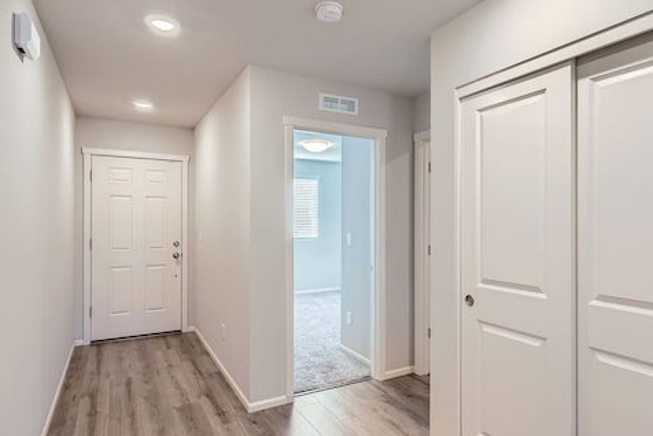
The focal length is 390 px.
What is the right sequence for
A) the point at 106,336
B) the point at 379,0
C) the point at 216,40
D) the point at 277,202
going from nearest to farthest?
the point at 379,0
the point at 216,40
the point at 277,202
the point at 106,336

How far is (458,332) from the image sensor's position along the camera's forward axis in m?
2.09

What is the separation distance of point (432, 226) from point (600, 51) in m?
1.16

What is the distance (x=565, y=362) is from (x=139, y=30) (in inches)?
113

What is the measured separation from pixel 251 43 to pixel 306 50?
354 mm

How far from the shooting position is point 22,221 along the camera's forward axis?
6.49 ft

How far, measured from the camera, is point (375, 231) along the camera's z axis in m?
3.34

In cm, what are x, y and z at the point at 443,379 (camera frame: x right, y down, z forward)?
(69, 94, 219)

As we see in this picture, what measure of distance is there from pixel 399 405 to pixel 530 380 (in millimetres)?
1357

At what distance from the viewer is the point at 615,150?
146cm

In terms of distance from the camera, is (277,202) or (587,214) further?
(277,202)

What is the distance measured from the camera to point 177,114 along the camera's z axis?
4.34 metres

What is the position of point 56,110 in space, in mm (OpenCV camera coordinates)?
(-2003, -802, 3017)

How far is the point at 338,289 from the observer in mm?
7615

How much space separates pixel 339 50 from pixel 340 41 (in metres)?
0.12

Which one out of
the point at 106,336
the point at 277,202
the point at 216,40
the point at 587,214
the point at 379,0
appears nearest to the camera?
the point at 587,214

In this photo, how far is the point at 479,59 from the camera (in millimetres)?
1978

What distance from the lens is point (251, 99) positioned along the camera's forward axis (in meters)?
2.87

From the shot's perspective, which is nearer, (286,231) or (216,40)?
(216,40)

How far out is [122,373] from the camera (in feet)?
11.7

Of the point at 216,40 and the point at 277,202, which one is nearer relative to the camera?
the point at 216,40

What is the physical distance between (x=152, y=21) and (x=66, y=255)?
237cm

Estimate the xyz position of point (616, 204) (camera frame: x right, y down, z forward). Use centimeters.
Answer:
(114, -5, 145)
